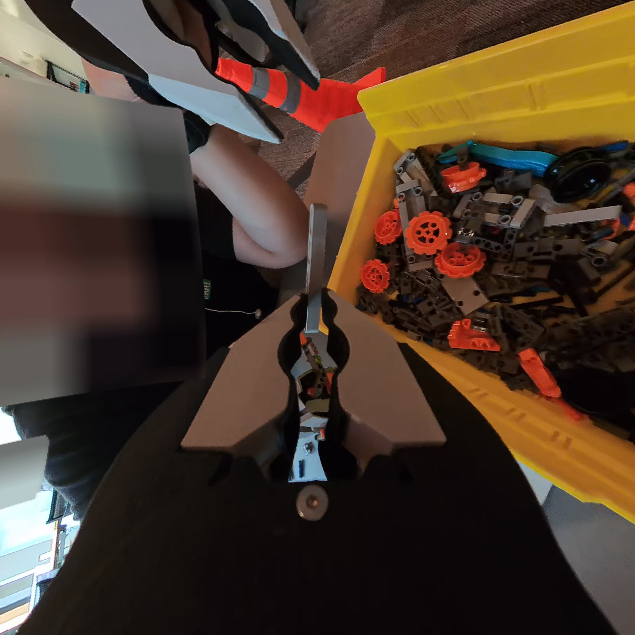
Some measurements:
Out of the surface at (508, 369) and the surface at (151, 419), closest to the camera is the surface at (151, 419).
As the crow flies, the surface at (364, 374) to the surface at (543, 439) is 142 millimetres.
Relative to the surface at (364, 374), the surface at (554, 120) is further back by 100 millimetres.
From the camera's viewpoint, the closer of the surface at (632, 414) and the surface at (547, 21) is the surface at (632, 414).
